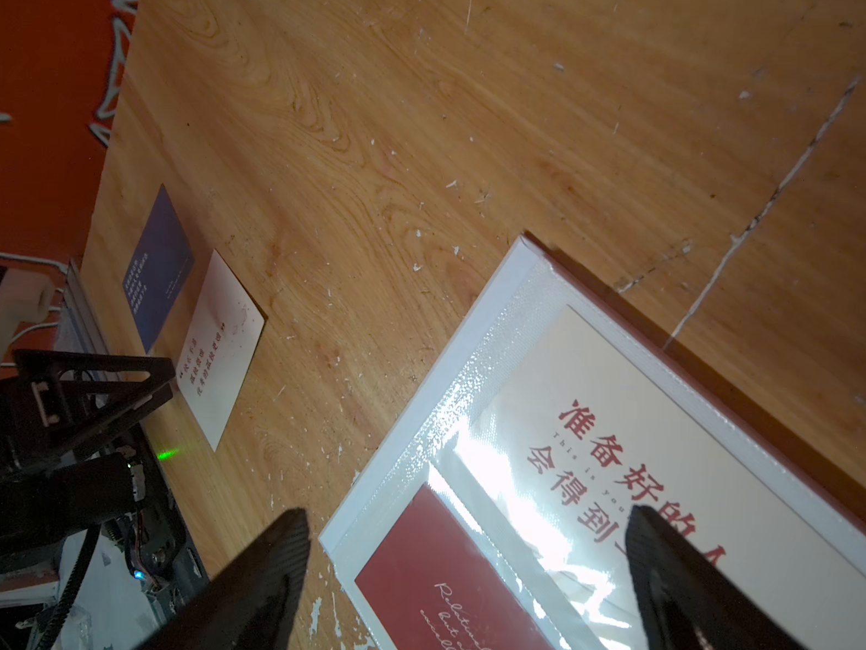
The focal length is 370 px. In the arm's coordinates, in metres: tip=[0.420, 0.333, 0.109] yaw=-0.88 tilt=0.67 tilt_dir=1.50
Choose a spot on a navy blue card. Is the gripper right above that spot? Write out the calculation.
Navy blue card: pixel (163, 259)
Where the gripper would land: (564, 436)
Gap right in the image ~ -0.417 m
Gap up in the image ~ 0.100 m
Image right, in the arm's axes = (cos(yaw), sin(yaw)) = (cos(-0.88), sin(-0.88)) = (0.637, -0.771)
Image up, in the arm's axes = (-sin(yaw), cos(yaw)) = (0.771, 0.637)
Move = gap right * image right + gap up * image up = -0.417 * (0.637, -0.771) + 0.100 * (0.771, 0.637) = (-0.189, 0.385) m
Goal = tip + move = (0.420, 0.333) + (-0.189, 0.385) = (0.231, 0.718) m
Length of the move = sqrt((-0.189)**2 + 0.385**2) = 0.429 m
Lined up (within 0.02 m)? 0.429 >= 0.02, so no
